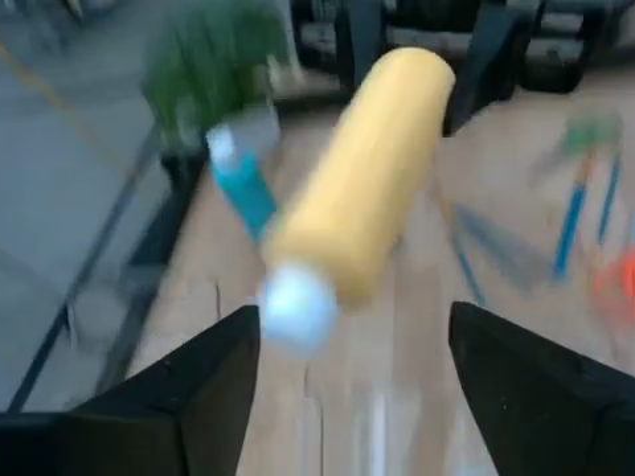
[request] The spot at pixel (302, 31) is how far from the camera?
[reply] Roughly 11.7 inches from the viewpoint.
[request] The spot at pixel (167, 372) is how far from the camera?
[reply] Roughly 2.7 inches from the viewpoint.
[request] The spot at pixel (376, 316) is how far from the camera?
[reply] Roughly 17.6 inches from the viewpoint.
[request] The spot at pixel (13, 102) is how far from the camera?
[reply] Roughly 133.8 inches from the viewpoint.
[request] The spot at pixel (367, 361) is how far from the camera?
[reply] Roughly 16.5 inches from the viewpoint.
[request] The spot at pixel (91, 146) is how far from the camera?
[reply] Roughly 104.0 inches from the viewpoint.
